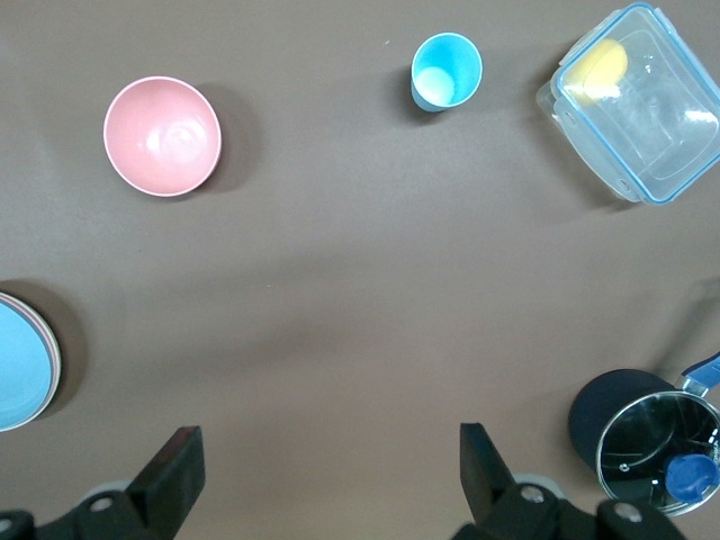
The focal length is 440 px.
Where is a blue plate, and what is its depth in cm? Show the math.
Position in the image: (17, 362)
Edge pixels: (30, 307), (30, 421)
Apparent span = 421 − 307 = 114 px
True span ≈ 15.7 cm
Distance from the camera = focal length × true span ÷ apparent span = 440 × 15.7 ÷ 114 = 60.6 cm
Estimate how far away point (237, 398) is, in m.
0.611
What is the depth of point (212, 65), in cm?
54.2
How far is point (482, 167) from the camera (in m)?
0.566
